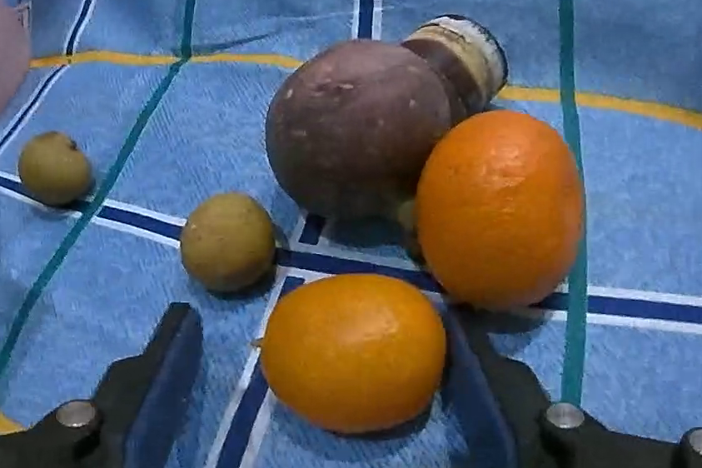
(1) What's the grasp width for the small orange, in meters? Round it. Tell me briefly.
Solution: Something like 0.04 m.
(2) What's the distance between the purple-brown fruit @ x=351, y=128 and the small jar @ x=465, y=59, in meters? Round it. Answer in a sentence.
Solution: The distance is about 0.05 m.
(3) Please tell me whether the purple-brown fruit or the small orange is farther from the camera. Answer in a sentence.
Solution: The purple-brown fruit is farther.
